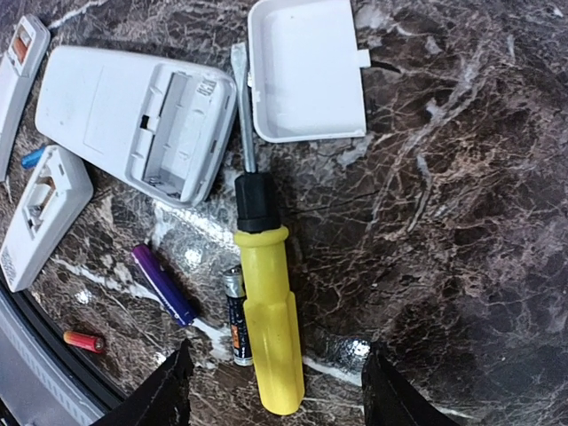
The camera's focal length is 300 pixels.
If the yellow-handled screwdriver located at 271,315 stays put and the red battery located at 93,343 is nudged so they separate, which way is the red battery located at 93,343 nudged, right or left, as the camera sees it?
left
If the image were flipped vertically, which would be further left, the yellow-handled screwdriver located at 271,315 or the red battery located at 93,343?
the red battery
